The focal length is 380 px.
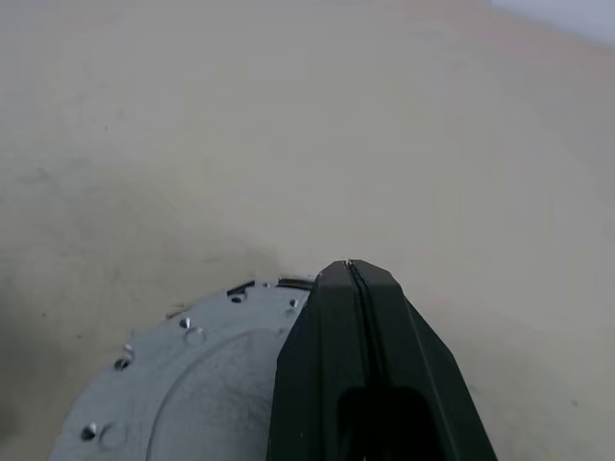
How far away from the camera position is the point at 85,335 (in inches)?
4.92

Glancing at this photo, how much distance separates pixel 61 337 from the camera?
123 mm

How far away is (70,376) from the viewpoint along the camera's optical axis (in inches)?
4.60

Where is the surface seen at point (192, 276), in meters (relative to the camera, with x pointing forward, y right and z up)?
(0.148, -0.043, -0.017)

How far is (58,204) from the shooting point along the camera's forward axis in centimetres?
16.0

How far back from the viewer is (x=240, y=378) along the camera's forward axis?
0.298 feet

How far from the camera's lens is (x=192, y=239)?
0.522ft

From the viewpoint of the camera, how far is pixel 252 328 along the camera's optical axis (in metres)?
0.10

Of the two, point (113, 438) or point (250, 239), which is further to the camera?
point (250, 239)

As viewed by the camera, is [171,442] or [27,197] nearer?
[171,442]

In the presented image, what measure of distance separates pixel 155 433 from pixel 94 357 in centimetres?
5.4

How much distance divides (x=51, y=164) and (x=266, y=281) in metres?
0.12

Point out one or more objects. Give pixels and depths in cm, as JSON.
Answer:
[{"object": "lid", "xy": [191, 384], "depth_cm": 8.9}]

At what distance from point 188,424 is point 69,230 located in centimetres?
10.7

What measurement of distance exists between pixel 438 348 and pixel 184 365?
6.0 cm

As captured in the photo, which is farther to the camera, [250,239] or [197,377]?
[250,239]

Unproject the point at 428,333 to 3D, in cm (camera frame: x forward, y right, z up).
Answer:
(6.7, 2.2, -1.8)

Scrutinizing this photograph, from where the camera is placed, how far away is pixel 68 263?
0.14 meters
